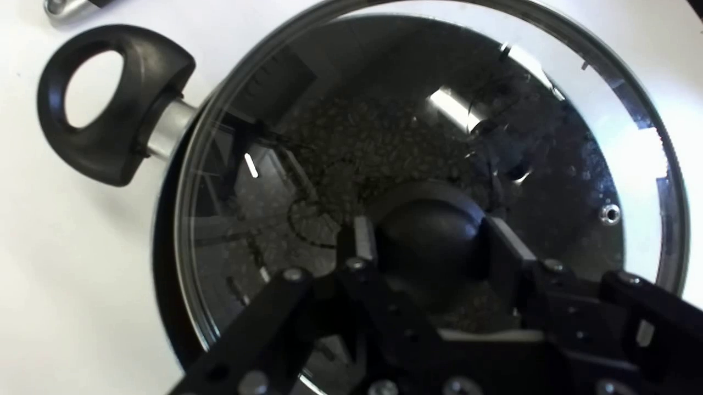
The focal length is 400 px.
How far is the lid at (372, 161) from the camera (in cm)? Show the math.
Actual size ~ 25.0 cm
Edges: (180, 184), (663, 127)
Size in pixels = sqrt((663 - 180)**2 + (184 - 127)**2) = 486 px
Depth = focal length * actual size / size in pixels = 400 * 25.0 / 486 = 20.6 cm
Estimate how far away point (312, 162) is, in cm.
21.3
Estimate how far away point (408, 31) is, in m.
0.22
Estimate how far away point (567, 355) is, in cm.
8.2
